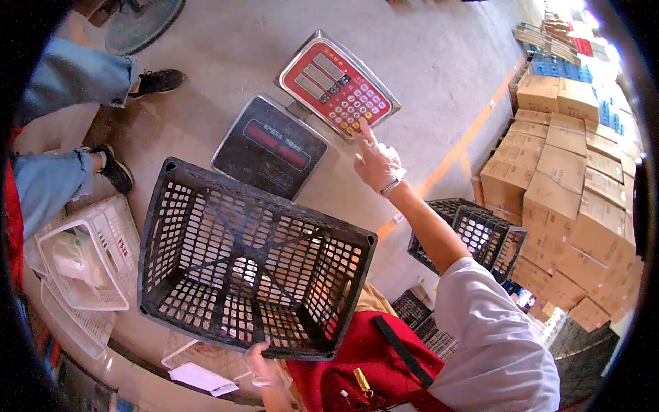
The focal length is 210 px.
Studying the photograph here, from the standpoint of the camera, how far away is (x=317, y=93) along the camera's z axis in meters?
0.394

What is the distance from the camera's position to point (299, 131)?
0.675 metres

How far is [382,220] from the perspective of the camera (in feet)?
3.662

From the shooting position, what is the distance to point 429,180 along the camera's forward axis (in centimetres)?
114.5

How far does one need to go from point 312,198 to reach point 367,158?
0.508 m

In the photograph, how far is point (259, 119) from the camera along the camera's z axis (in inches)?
24.35

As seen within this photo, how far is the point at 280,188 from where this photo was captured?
2.394ft

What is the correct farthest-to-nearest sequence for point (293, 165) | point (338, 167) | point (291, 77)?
point (338, 167), point (293, 165), point (291, 77)

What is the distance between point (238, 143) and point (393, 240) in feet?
3.171

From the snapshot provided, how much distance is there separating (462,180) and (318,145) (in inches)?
44.56

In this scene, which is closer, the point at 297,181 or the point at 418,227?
the point at 418,227

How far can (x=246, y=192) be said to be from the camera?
61.3 cm

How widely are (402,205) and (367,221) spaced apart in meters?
0.707

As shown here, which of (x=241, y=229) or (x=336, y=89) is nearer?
(x=336, y=89)

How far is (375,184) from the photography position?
421mm

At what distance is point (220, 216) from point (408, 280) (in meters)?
1.290

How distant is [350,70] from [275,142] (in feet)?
1.272

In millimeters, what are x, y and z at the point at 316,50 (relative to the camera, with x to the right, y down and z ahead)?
(-22, -303, 320)

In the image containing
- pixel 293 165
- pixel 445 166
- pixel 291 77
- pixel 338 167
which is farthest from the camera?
pixel 445 166

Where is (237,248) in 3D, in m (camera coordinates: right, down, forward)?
(-0.288, 0.126, 0.620)

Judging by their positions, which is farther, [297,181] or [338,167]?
[338,167]

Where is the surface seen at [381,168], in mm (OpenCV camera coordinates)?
(106, -79, 405)

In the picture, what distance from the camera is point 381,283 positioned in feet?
4.259
